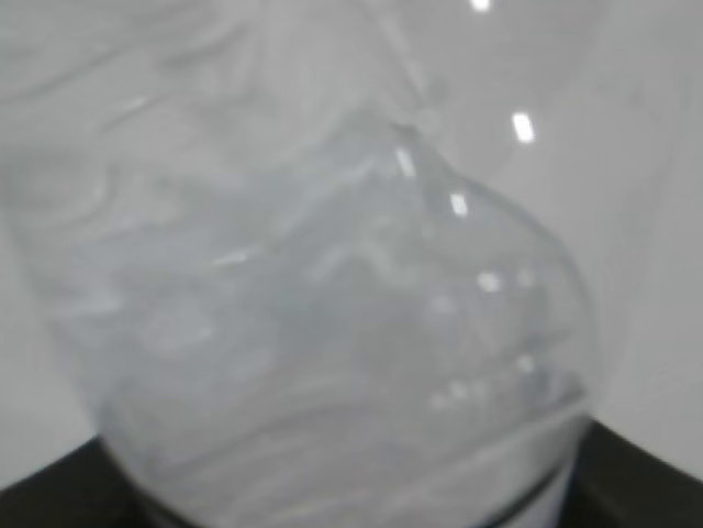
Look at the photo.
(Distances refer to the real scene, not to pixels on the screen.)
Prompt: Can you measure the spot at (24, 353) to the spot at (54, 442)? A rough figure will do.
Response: My estimate is 0.05 m.

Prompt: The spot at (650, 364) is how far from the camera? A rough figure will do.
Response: That's 0.31 m.

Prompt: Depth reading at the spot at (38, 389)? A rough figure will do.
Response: It's roughly 0.31 m from the lens.

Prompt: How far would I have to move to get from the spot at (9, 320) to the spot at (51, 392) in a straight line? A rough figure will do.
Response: roughly 0.05 m

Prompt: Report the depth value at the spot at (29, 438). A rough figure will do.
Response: Close to 0.30 m.

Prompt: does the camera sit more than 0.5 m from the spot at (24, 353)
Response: no

